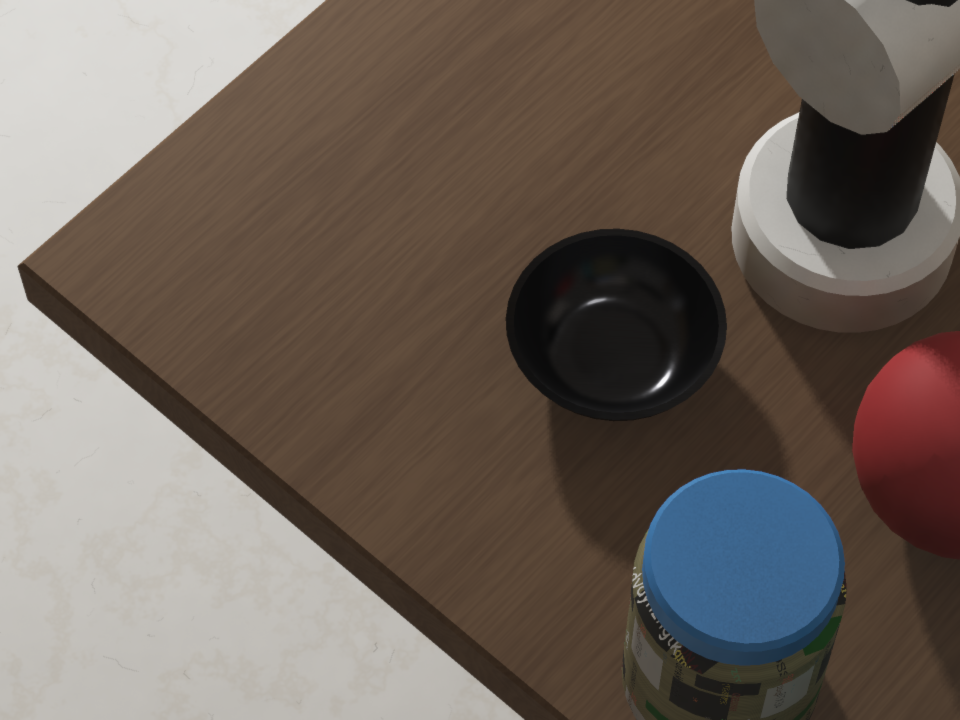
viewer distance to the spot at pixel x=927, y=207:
37.9 inches
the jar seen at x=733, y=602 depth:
31.9 inches
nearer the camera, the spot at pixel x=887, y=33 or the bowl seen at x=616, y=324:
the spot at pixel x=887, y=33
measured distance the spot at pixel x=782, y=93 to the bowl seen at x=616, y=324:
5.1 inches
